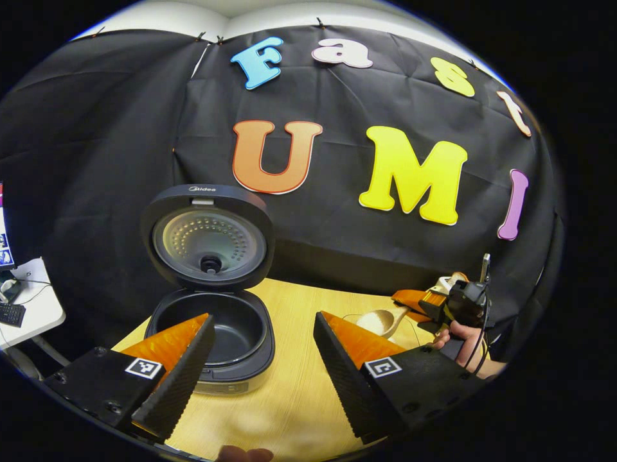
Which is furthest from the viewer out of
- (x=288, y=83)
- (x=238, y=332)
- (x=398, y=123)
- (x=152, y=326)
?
(x=288, y=83)

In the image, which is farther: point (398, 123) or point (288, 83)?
point (288, 83)

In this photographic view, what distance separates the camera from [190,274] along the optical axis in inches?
12.40

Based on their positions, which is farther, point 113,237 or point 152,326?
point 113,237

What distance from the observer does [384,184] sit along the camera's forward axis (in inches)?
21.56

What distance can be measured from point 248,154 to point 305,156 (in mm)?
195

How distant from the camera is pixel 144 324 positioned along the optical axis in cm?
31.1

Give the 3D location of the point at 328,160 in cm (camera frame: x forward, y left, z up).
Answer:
(57.8, -6.6, 23.8)

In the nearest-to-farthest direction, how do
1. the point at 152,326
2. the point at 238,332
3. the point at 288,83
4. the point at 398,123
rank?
the point at 152,326 → the point at 238,332 → the point at 398,123 → the point at 288,83

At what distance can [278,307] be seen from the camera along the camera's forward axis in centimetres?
54.4

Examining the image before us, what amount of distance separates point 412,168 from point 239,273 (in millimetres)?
541

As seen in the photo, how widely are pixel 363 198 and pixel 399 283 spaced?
1.168ft

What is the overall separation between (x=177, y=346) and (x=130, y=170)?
769mm

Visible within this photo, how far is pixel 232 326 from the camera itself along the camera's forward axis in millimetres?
360

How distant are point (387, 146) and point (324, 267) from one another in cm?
47.0

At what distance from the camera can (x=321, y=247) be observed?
0.628 meters

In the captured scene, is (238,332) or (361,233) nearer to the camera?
(238,332)

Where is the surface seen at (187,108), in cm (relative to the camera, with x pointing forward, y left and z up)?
(57.8, 45.5, 58.2)

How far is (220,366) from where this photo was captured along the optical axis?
0.201m

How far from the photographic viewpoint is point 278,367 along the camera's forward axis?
0.327 meters

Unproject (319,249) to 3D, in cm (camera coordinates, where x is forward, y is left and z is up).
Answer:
(63.2, -3.6, -6.4)

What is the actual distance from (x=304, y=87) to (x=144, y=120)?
60.4cm

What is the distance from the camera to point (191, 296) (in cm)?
31.3
